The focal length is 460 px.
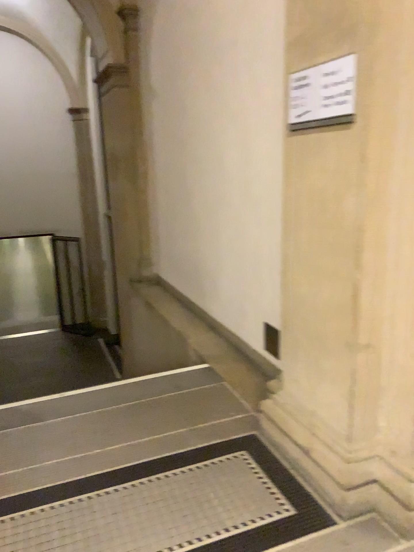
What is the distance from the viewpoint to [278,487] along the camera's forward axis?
6.84 feet

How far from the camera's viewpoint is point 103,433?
8.39 feet

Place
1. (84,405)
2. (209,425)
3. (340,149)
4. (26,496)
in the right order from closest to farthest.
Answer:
(340,149) < (26,496) < (209,425) < (84,405)

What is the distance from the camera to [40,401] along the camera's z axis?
9.46 feet

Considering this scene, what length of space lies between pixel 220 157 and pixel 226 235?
0.59m

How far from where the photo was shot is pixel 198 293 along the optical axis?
14.2 feet

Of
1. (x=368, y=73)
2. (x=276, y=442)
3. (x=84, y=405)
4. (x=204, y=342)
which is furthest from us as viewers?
(x=204, y=342)

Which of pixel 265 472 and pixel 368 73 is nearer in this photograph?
pixel 368 73

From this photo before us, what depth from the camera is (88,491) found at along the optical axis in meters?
2.11

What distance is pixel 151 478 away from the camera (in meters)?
2.18

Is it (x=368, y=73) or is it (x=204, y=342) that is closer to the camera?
(x=368, y=73)

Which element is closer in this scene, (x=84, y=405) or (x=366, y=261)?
(x=366, y=261)

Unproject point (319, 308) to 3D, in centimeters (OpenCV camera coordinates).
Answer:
(49, 15, 201)

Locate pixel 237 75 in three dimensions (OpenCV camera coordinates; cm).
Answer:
(20, -133, 307)

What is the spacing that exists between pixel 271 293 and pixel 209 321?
4.48 ft

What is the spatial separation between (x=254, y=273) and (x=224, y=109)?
121 centimetres

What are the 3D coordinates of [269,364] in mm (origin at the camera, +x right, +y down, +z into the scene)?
(423, 618, 3152)

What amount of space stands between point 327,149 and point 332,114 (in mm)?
131

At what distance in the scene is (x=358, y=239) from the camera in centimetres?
175

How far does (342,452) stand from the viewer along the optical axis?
6.51ft

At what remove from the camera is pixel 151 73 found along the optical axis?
4.99m

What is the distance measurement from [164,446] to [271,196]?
157 cm

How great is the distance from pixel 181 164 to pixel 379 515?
131 inches
